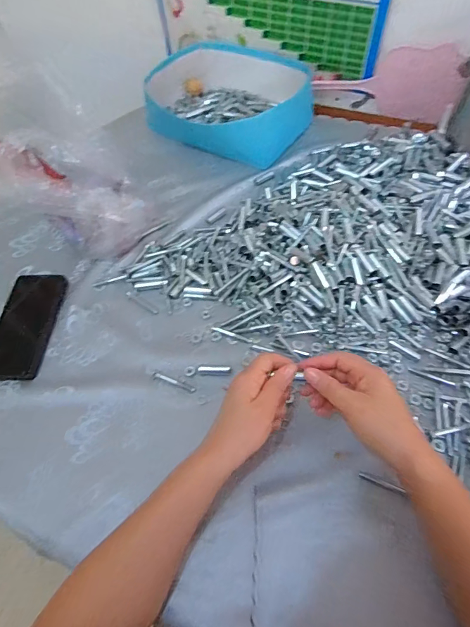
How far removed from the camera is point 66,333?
1.751ft

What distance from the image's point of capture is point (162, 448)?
0.443 meters

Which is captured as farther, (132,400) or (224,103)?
(224,103)

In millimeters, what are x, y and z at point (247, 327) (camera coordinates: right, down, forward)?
(16, 19, 520)

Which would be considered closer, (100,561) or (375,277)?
(100,561)

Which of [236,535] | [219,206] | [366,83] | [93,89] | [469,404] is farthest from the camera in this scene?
[93,89]

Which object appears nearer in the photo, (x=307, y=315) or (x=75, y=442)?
(x=75, y=442)

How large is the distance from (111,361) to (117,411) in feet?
0.237

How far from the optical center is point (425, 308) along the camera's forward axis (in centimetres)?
49.5

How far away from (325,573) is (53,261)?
55.8 centimetres

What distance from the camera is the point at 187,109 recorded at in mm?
778

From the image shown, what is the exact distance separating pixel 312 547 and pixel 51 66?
1.293 meters

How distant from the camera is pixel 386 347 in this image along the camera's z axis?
1.609 ft

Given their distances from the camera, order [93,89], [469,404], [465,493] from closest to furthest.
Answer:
[465,493] < [469,404] < [93,89]

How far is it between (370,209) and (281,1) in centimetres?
45.2

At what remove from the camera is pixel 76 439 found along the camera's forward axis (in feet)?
1.479

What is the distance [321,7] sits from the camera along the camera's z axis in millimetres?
700

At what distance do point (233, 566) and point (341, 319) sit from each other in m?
0.304

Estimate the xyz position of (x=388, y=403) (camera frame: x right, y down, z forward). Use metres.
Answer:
(0.138, 0.081, 0.353)

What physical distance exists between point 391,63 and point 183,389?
28.12 inches

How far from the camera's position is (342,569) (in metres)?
0.373

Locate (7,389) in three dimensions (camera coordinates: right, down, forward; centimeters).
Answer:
(-28.2, 9.4, 48.7)

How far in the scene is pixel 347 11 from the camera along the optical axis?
68.9cm
